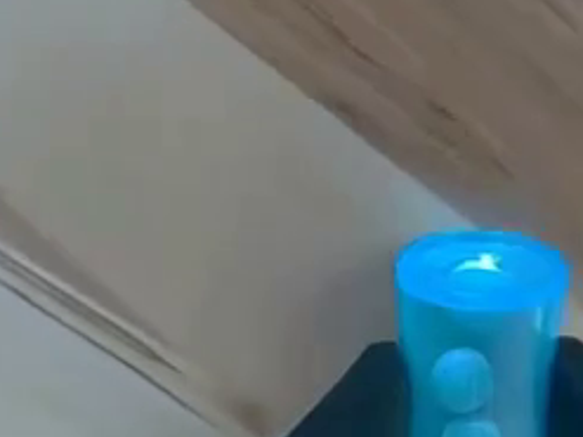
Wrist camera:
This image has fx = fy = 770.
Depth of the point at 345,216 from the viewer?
109 millimeters.

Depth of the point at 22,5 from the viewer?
103 millimeters.

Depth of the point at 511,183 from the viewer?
105 millimeters.

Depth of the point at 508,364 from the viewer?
92 millimeters.

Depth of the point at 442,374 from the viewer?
93 millimeters.

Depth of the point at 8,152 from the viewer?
111 millimeters.

